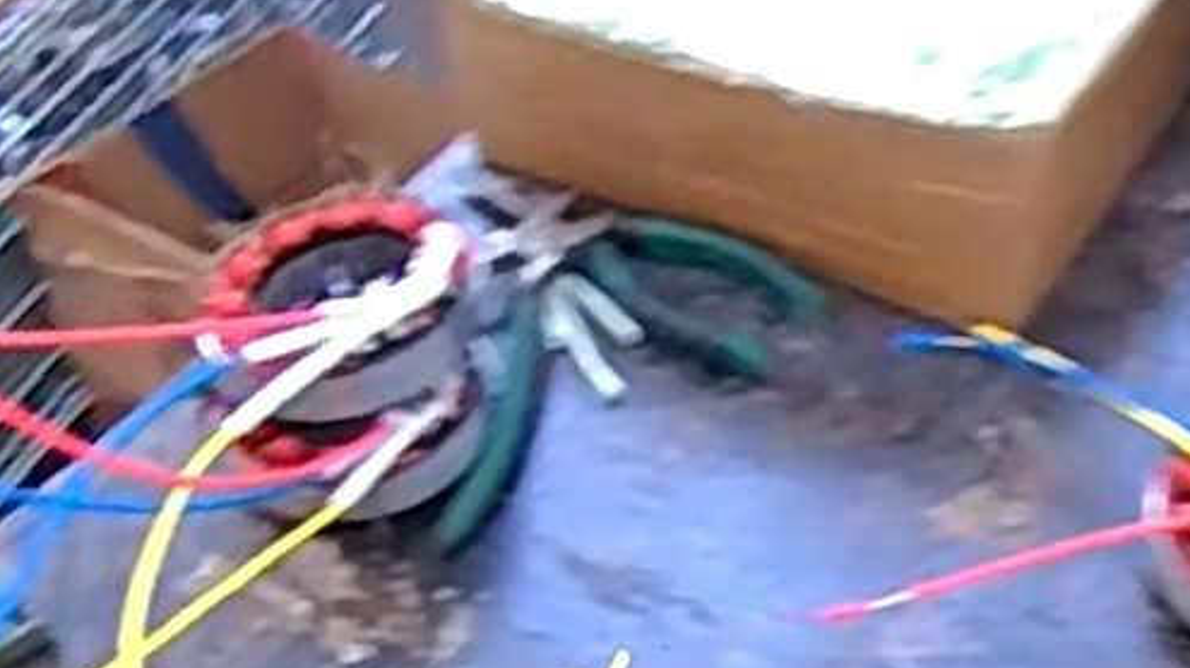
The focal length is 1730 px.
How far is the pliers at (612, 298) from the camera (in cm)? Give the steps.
Edges: (434, 549), (820, 289)
Physical size across the view ≈ 16.1 cm
Size in pixels = √((820 - 434)² + (549 - 289)²) = 465 px
Depth = focal length · physical size / size in pixels = 1730 · 16.1 / 465 = 59.9 cm
